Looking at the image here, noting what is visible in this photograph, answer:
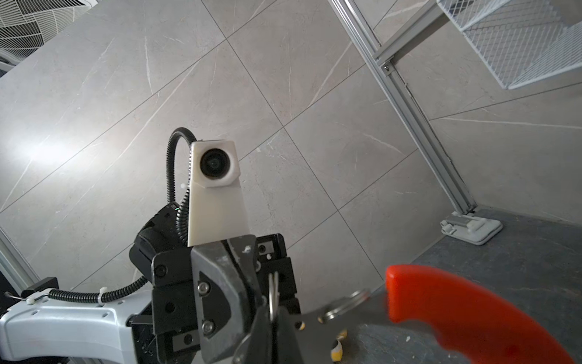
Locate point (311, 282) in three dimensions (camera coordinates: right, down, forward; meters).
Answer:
(0.052, 0.253, 0.678)

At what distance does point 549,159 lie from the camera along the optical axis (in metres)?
0.444

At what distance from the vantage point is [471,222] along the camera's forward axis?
565 millimetres

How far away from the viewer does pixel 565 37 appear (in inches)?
11.58

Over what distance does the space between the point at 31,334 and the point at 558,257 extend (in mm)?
730

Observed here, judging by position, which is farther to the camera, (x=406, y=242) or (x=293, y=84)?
(x=406, y=242)

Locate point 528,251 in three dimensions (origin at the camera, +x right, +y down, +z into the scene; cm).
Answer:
(40.8, 11.2, 46.2)

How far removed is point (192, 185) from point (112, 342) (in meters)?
0.209

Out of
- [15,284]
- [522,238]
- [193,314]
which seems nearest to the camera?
[193,314]

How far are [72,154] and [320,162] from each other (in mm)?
633

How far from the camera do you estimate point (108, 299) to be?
266 mm

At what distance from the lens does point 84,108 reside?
58.3 centimetres

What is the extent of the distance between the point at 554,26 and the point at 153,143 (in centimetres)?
72.7

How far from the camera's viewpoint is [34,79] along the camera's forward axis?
1.851 feet

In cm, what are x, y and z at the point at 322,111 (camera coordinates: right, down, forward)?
(7.8, -17.3, 65.3)

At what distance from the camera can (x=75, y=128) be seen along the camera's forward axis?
0.583 m

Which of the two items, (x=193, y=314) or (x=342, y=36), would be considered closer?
(x=193, y=314)

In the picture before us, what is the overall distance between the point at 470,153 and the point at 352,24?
40.2 centimetres

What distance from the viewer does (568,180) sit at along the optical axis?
0.440 m

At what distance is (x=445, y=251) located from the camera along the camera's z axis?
1.892 feet

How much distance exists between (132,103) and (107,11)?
0.717 ft

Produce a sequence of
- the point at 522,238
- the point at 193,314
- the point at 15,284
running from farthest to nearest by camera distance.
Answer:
the point at 15,284 > the point at 522,238 > the point at 193,314

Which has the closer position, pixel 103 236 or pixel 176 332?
pixel 176 332
